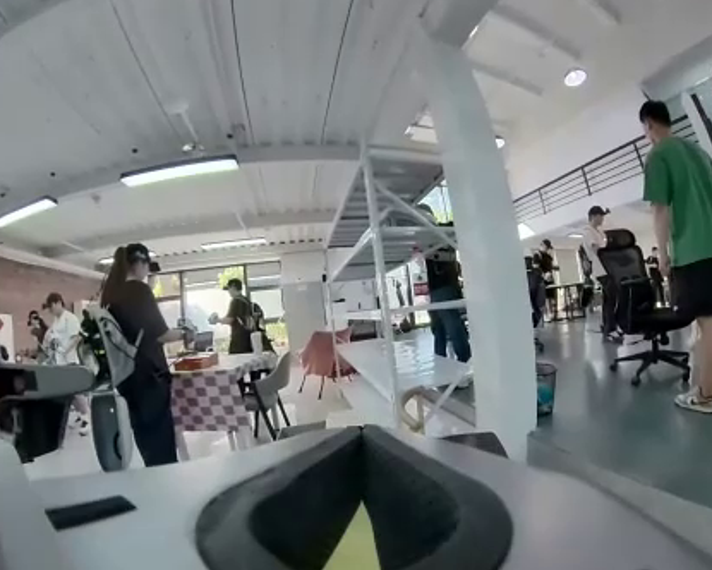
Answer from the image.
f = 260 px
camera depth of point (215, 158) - 216cm
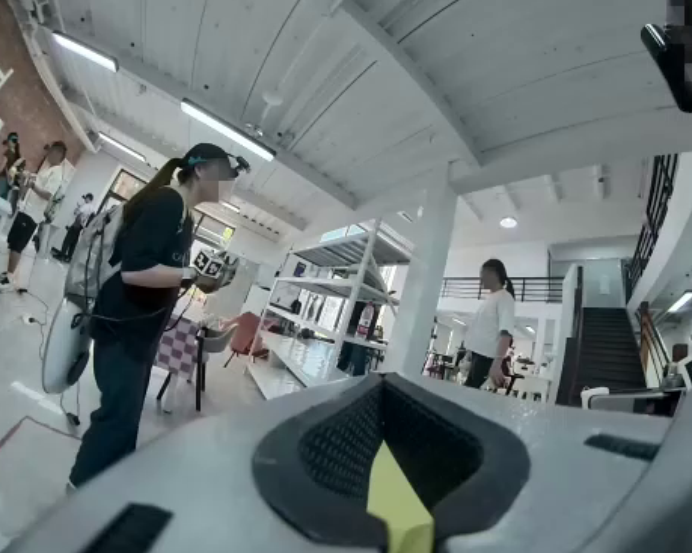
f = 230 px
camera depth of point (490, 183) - 176cm
